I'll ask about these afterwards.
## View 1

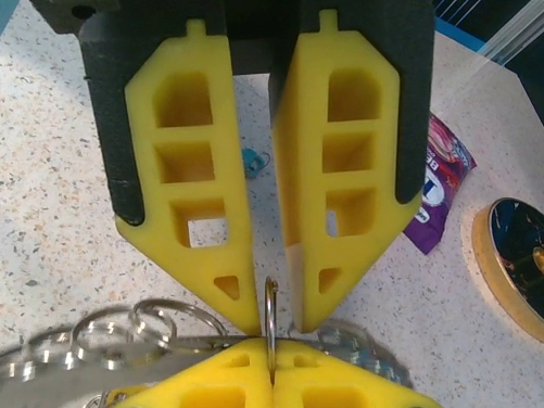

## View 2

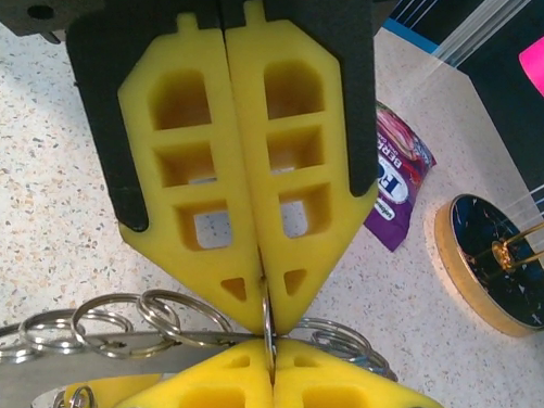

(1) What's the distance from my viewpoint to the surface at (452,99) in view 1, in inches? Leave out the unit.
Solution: 22.4
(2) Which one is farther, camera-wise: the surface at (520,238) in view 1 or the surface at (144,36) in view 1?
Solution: surface at (520,238) in view 1
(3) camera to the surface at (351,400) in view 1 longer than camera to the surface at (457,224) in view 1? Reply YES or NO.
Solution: NO
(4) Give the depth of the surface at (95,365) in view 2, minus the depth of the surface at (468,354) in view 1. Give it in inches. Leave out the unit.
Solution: -9.1
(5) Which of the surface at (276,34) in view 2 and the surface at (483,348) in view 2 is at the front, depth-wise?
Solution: surface at (276,34) in view 2
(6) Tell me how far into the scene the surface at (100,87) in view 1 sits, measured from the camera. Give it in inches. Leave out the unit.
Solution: 3.1
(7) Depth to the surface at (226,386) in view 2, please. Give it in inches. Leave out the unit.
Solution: 2.8
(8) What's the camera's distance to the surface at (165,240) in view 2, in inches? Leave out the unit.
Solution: 3.2
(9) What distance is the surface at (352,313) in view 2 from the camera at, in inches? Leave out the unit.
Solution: 12.4
